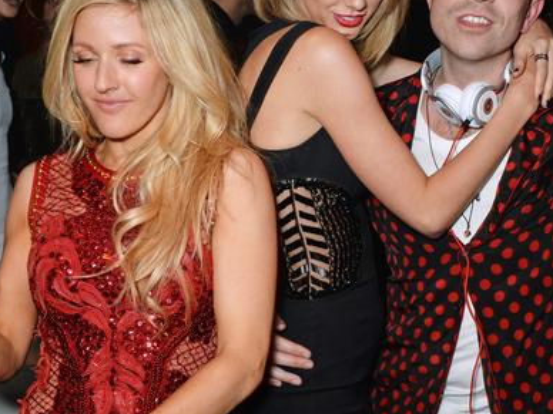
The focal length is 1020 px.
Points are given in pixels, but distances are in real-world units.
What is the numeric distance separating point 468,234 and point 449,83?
12.8 inches

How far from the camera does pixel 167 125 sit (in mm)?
1726

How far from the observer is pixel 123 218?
5.54ft

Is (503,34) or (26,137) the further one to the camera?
(26,137)

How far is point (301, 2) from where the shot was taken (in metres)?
2.06

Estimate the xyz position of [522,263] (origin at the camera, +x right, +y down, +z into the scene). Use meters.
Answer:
(0.47, 0.11, 1.92)

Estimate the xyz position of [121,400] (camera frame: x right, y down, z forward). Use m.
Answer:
(-0.25, 0.31, 1.66)

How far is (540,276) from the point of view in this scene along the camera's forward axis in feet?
6.31

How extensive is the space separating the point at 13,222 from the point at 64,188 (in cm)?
11

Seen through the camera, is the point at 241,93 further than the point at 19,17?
No

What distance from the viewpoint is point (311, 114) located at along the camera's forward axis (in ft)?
6.25

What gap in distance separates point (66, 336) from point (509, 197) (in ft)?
2.80

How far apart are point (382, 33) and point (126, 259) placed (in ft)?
2.62

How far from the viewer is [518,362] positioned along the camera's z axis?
191 cm

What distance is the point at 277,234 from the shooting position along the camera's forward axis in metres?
1.85

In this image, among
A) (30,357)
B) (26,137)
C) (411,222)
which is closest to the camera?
(411,222)

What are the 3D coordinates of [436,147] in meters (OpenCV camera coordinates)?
(0.33, -0.12, 2.05)

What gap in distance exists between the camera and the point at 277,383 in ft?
6.42

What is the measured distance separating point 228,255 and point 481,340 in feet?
1.86

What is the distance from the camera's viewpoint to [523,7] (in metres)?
2.00

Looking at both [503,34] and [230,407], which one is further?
[503,34]

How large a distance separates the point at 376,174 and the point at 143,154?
44 cm

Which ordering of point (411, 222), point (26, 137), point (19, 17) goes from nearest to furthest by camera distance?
point (411, 222), point (26, 137), point (19, 17)
